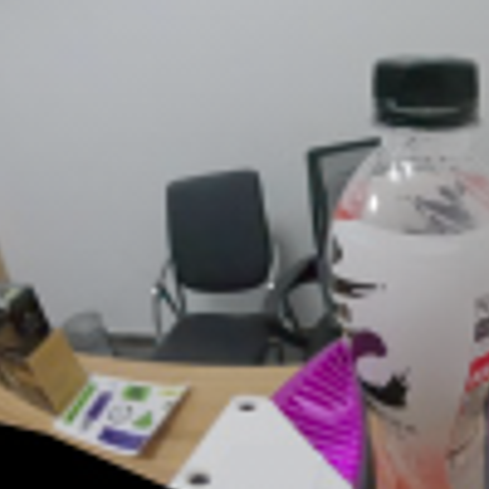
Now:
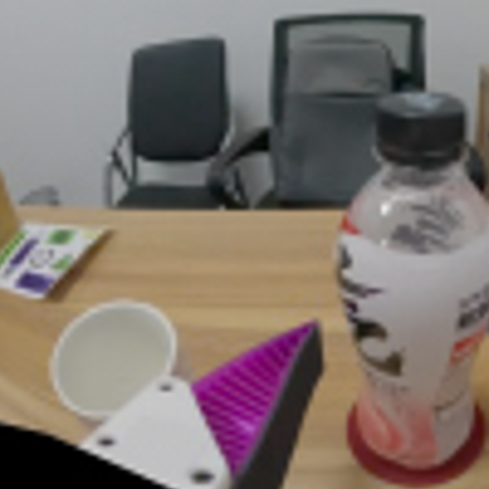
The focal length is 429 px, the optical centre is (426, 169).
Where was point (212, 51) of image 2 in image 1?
[247, 182]
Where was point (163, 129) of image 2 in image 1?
[207, 260]
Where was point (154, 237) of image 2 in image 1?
[233, 395]
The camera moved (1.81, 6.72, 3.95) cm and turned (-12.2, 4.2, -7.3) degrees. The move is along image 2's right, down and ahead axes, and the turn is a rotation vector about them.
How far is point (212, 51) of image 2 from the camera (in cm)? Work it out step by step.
Match in image 1: (247, 182)
Lens distortion: too large to triangulate
Depth ≈ 116.3 cm
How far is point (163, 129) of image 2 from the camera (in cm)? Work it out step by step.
Match in image 1: (207, 260)
Lens distortion: too large to triangulate
Depth ≈ 118.0 cm
